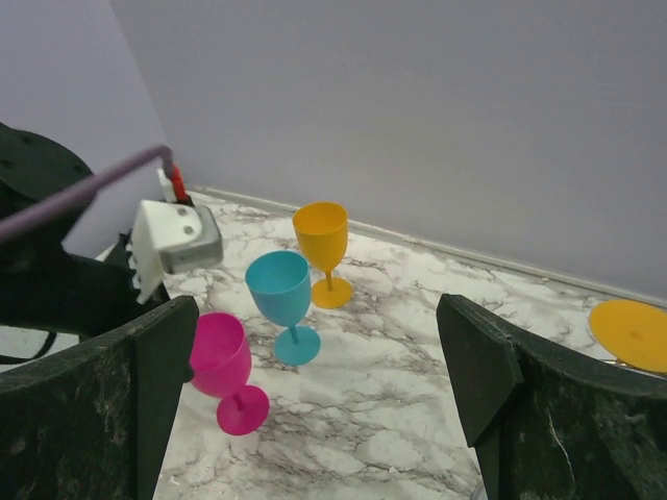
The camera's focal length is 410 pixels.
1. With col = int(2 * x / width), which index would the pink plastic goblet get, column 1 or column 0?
column 0
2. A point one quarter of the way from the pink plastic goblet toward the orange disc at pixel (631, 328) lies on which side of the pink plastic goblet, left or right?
right
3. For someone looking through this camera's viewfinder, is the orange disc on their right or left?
right
